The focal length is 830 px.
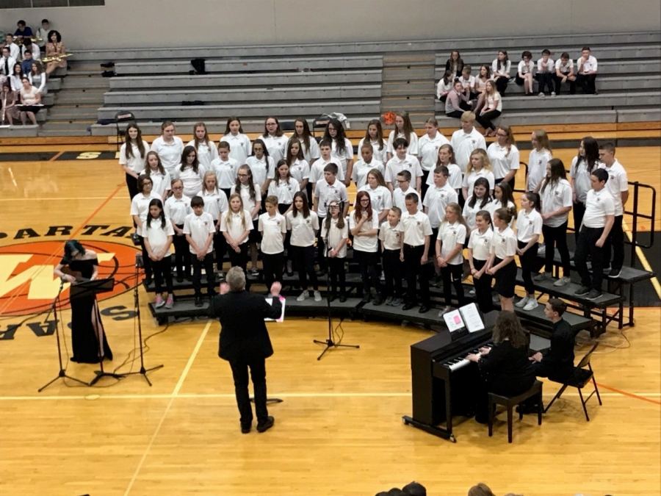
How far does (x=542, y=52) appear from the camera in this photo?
19984 millimetres

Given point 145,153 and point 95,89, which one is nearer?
point 145,153

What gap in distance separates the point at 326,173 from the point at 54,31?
14.9m

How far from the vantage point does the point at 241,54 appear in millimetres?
21812

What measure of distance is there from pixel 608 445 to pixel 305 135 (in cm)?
552

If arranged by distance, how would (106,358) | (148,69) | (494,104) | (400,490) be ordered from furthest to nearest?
(148,69)
(494,104)
(106,358)
(400,490)

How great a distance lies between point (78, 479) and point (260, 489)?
157 cm

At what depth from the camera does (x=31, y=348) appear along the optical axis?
959cm

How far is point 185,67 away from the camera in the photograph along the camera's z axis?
71.0 feet

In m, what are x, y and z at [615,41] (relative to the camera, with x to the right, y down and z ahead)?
(7.18, -5.20, 20.84)

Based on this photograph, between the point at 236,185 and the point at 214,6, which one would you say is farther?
the point at 214,6

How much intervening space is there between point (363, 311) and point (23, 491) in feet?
14.4

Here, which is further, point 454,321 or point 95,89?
point 95,89

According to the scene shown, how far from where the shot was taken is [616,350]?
895 centimetres

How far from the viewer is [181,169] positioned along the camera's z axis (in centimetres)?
1050

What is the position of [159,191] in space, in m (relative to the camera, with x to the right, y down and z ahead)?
(-2.18, -0.72, 10.50)

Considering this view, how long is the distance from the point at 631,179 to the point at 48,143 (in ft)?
44.8

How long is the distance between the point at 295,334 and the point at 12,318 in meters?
3.67

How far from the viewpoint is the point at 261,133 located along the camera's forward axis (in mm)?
19641

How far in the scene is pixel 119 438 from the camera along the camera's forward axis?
764cm

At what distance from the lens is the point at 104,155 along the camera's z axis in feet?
62.8

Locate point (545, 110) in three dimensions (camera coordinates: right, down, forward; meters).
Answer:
(5.08, -3.25, 19.58)

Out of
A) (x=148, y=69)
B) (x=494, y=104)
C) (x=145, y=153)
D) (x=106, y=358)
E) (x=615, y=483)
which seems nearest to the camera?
(x=615, y=483)
